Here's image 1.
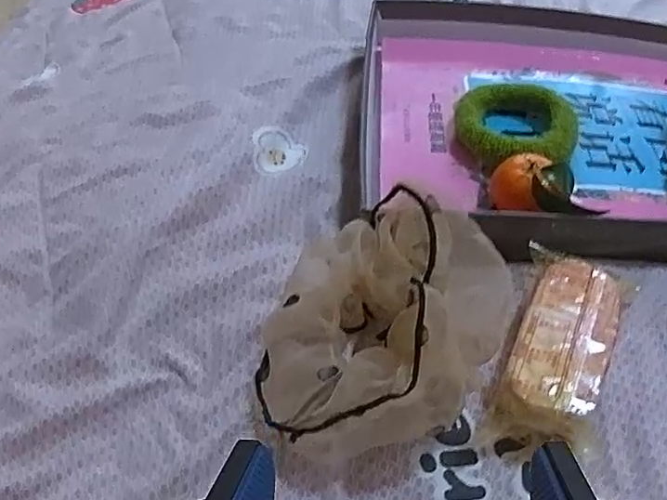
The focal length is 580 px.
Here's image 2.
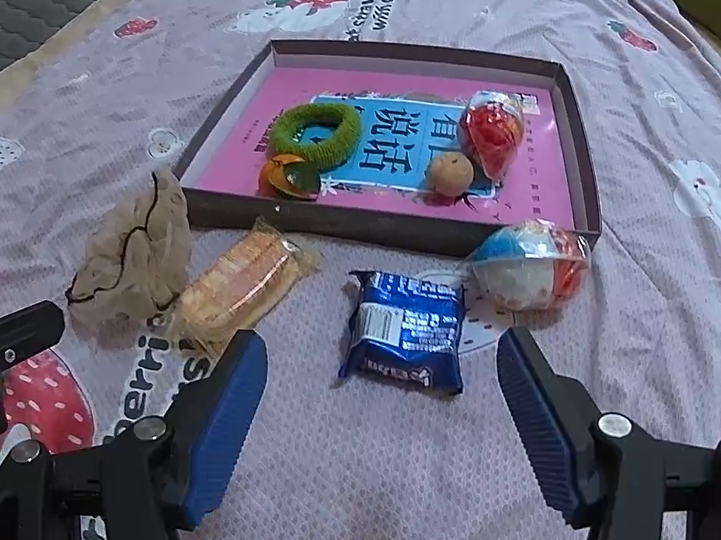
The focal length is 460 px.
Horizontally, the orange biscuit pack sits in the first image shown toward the right.
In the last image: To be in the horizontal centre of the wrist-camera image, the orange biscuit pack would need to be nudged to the right.
